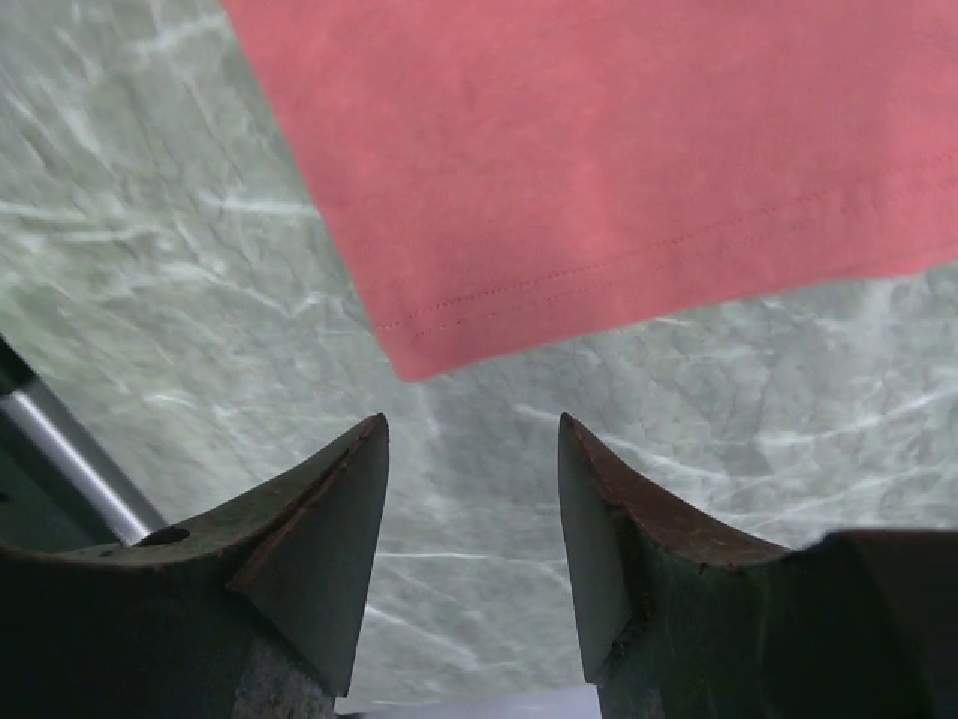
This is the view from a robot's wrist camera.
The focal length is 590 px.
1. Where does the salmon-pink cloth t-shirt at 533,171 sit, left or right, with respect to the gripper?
Right.
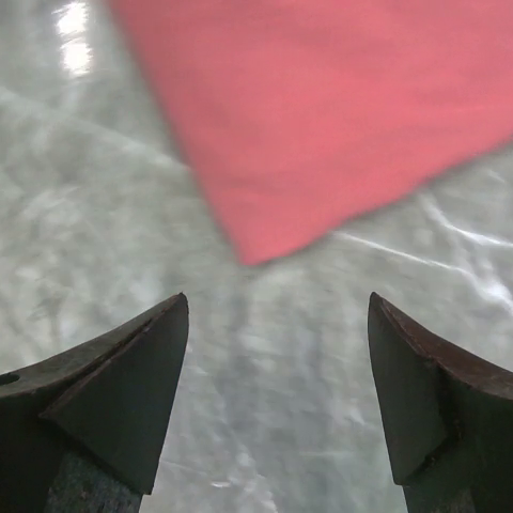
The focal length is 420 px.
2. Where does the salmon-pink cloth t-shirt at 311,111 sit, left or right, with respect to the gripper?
Right.
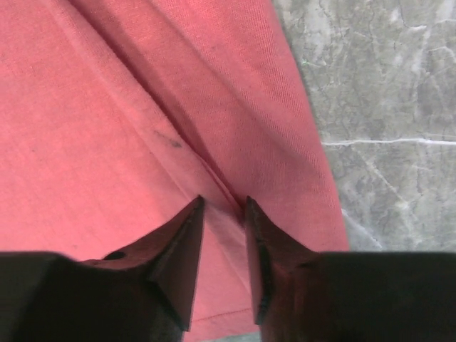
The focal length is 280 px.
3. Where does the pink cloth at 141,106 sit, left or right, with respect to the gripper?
Left.
